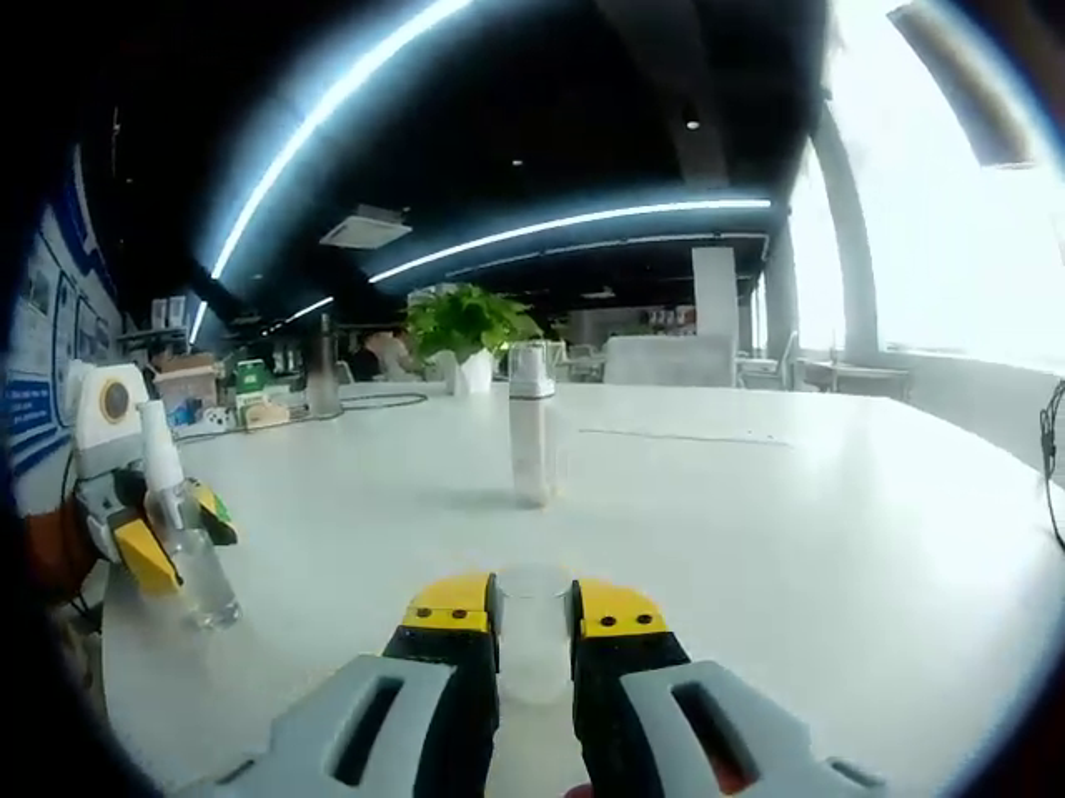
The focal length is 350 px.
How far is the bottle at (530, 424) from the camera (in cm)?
25.5
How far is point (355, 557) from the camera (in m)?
0.180
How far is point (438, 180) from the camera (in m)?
2.801
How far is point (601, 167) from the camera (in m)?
2.771
